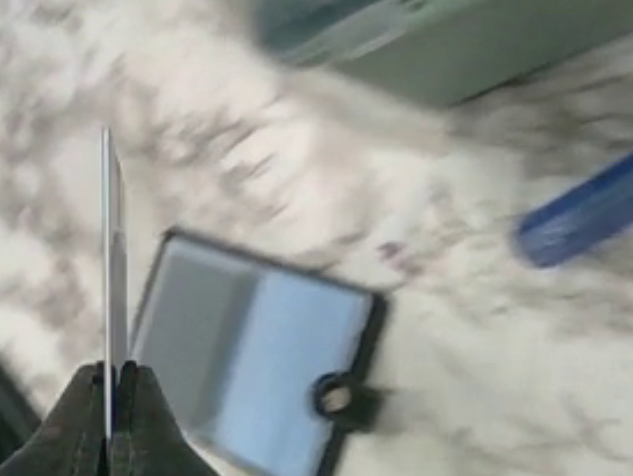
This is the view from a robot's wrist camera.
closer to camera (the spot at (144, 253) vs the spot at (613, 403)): spot at (613, 403)
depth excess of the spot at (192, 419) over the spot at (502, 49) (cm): 9.6
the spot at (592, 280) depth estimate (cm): 37.8
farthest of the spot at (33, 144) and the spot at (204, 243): spot at (33, 144)
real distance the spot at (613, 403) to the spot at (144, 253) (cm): 28.5
